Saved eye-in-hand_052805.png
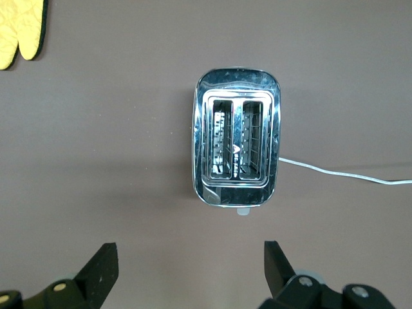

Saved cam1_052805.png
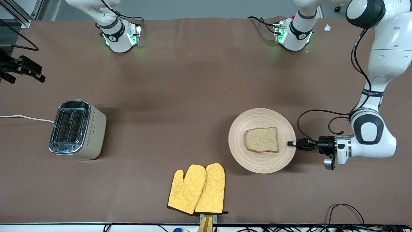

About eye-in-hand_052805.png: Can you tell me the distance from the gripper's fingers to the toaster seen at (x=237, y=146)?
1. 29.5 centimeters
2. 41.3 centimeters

1

